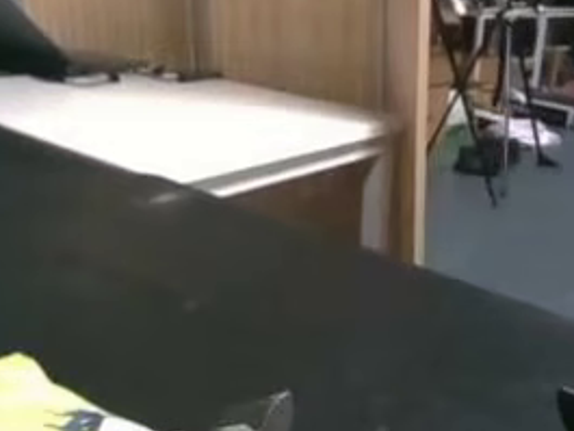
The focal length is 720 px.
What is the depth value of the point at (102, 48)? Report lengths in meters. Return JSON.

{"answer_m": 2.34}

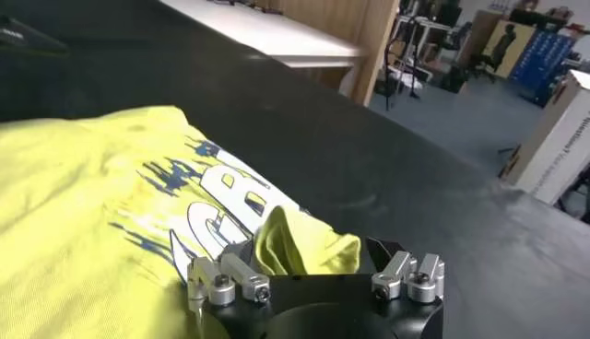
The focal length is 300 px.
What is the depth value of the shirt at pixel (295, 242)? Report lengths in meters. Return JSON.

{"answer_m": 0.23}

